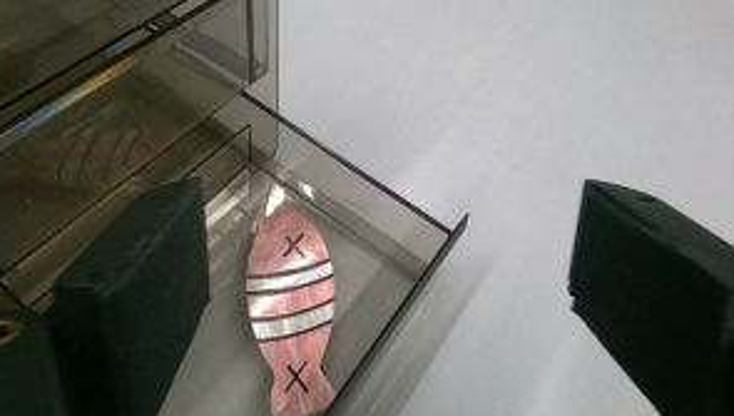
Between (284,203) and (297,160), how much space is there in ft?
0.051

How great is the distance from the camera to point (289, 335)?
135mm

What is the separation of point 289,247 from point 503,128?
95 mm

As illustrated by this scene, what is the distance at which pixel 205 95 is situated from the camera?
0.409ft

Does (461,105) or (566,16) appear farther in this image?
(566,16)

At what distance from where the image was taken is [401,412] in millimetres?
139

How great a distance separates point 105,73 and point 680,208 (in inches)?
7.18

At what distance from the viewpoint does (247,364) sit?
0.453 ft

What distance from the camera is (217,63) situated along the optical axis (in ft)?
0.400

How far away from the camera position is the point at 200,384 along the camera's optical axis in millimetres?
134

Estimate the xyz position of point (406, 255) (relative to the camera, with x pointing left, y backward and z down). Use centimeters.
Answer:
(-1.1, -15.7, 1.3)

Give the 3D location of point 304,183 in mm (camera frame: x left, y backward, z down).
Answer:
(19, -166, -8)

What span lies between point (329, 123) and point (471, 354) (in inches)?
3.54

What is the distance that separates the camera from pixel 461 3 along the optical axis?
23.8cm

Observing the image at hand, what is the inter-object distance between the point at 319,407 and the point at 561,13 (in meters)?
0.204

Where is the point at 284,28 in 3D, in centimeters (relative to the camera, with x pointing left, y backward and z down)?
(3.3, -21.3, -7.2)

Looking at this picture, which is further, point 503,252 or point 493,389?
point 503,252

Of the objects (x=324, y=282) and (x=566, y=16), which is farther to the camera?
(x=566, y=16)

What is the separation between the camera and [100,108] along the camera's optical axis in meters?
0.100

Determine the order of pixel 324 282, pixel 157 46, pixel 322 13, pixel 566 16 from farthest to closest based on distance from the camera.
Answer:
1. pixel 566 16
2. pixel 322 13
3. pixel 324 282
4. pixel 157 46

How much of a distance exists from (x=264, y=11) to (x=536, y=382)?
118mm

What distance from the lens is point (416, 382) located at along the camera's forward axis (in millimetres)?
143

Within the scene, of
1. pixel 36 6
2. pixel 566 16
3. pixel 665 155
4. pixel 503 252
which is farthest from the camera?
pixel 566 16
